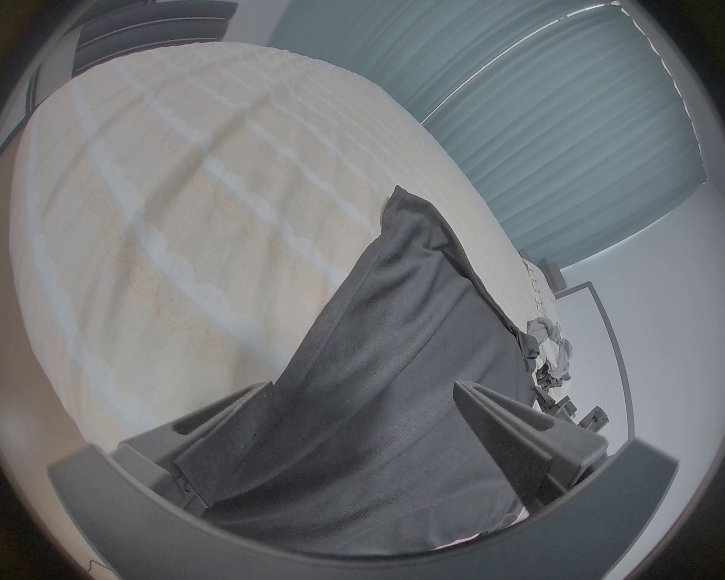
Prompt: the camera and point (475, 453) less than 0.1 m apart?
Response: No

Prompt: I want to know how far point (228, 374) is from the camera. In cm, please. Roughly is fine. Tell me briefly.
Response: The distance from the camera to point (228, 374) is 9 cm.

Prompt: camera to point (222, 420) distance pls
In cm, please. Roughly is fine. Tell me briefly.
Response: Along the camera's viewing axis, point (222, 420) is 5 cm out.

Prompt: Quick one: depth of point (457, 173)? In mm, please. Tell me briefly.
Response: Relative to the camera, point (457, 173) sits at a depth of 779 mm.

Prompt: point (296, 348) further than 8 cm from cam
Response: Yes

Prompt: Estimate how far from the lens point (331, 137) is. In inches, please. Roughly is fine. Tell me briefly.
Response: From where the picture was taken, point (331, 137) is about 9 in away.

